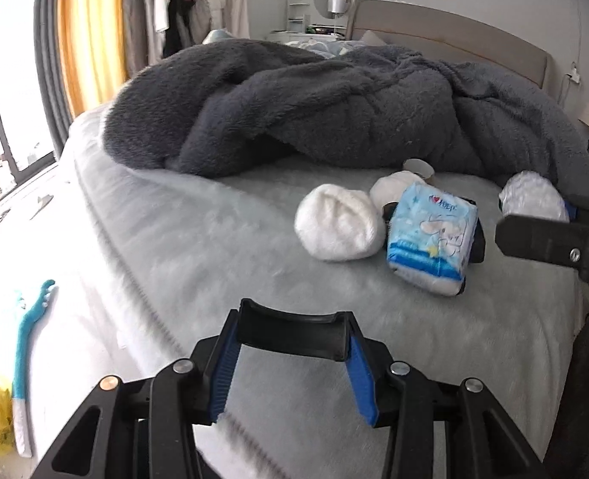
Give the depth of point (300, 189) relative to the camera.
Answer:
About 10.8 inches.
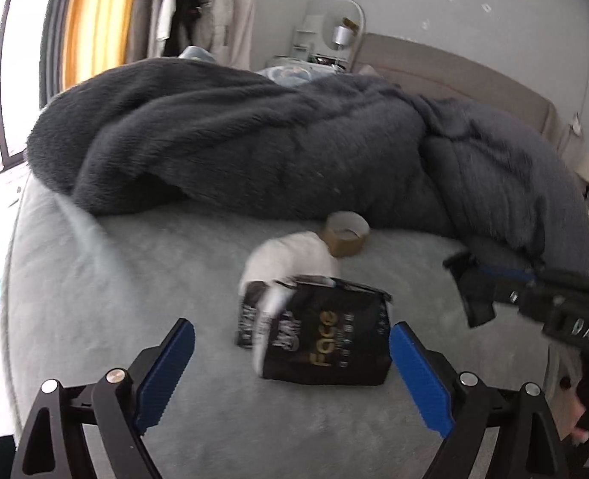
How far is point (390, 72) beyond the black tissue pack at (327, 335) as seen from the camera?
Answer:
About 55.3 inches.
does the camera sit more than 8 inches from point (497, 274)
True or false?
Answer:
False.
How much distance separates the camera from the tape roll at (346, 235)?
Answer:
About 9.9 inches.
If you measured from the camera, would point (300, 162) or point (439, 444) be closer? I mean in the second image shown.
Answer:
Point (439, 444).
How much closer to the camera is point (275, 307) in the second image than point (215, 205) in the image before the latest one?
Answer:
4.0 inches.
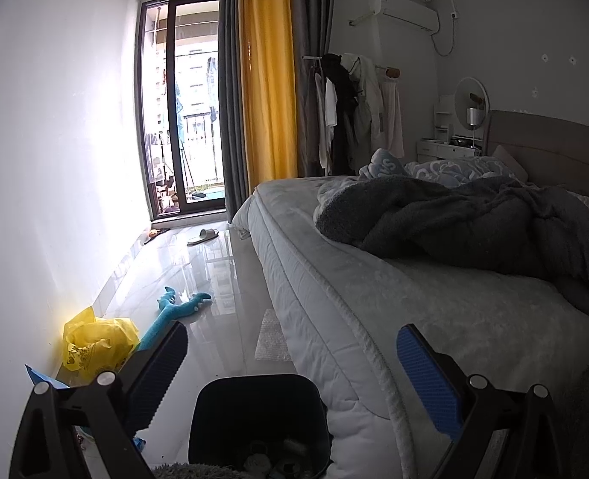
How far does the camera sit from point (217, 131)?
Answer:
About 86.3 inches.
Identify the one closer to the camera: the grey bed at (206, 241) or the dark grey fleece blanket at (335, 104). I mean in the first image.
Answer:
The grey bed.
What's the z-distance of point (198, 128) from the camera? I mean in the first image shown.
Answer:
About 9.1 inches.
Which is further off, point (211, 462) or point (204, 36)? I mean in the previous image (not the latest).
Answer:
Point (204, 36).
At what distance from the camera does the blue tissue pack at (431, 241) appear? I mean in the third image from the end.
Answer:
About 6.0 inches.
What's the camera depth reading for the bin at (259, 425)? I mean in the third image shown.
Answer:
About 19.2 inches.
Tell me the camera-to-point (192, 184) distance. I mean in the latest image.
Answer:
About 90.9 inches.
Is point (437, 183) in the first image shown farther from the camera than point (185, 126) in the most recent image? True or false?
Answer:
False.
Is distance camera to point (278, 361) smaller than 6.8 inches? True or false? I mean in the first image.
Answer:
True.
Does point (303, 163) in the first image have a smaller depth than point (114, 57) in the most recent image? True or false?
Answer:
True.
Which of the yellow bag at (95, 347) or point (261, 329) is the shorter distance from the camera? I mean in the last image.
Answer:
The yellow bag at (95, 347).
